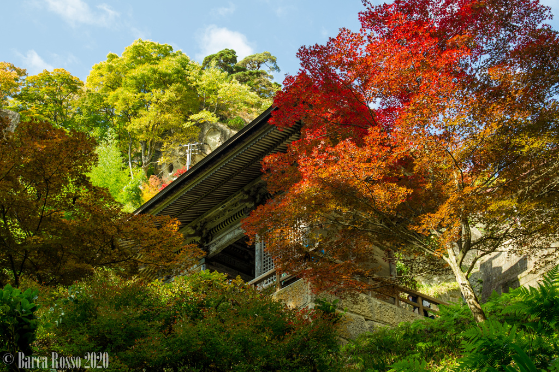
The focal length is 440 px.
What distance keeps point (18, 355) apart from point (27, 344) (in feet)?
0.38

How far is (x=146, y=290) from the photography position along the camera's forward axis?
21.8 ft

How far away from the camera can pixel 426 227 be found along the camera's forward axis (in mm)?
6648

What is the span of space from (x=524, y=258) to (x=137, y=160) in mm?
24048

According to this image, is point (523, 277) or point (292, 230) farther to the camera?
point (523, 277)

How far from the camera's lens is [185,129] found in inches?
1115

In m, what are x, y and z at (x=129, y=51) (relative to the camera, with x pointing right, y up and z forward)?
(-10.75, 9.67, 31.45)

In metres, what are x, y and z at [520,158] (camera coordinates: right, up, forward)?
(3.79, 0.44, 6.91)

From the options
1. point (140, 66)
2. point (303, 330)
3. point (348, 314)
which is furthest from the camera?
point (140, 66)

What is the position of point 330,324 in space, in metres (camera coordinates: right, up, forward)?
(0.75, -2.03, 6.44)

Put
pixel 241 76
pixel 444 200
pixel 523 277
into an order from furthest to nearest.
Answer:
pixel 241 76
pixel 523 277
pixel 444 200

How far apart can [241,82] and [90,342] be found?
34577 mm

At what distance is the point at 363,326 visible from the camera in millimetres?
9047

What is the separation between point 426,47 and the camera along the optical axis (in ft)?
25.3

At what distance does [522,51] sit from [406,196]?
312cm

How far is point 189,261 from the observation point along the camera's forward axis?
376 inches

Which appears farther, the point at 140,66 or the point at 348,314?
the point at 140,66

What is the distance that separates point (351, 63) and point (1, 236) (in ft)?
23.2

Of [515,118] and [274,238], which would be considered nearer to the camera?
[515,118]

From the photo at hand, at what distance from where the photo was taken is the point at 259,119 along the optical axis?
34.2ft

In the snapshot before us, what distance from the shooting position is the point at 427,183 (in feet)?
25.0

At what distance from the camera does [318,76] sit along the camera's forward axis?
352 inches

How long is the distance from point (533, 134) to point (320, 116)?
3727 mm
